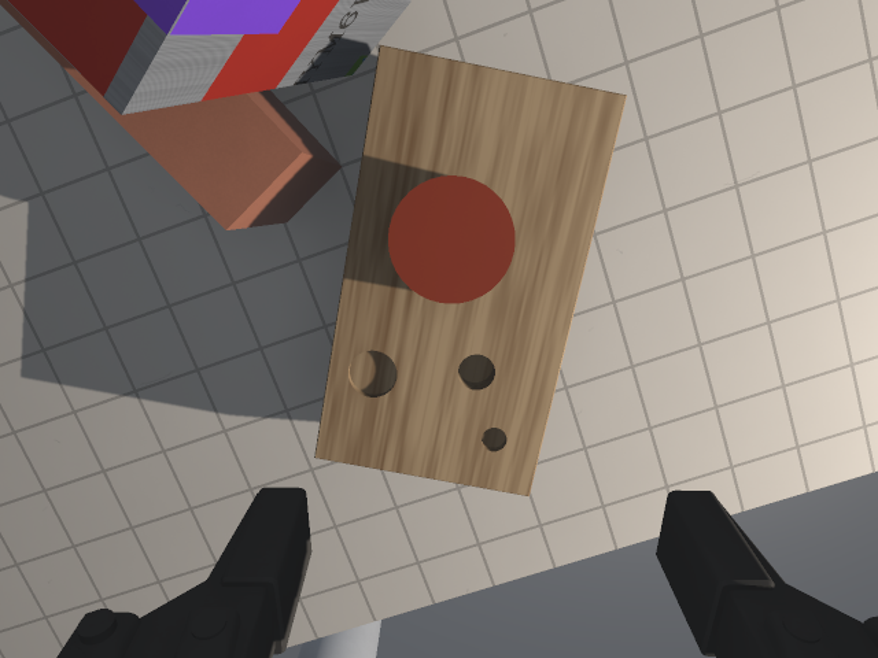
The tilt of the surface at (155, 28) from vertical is 69°.
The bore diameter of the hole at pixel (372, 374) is 0.02m.
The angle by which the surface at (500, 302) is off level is 0°.
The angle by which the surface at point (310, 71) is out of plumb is 0°.
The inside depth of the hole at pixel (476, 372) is 0.01m.
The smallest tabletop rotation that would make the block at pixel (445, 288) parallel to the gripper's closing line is 80°.
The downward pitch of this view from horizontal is 78°.
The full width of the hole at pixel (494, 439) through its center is 0.01m.
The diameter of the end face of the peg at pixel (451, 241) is 0.04m.
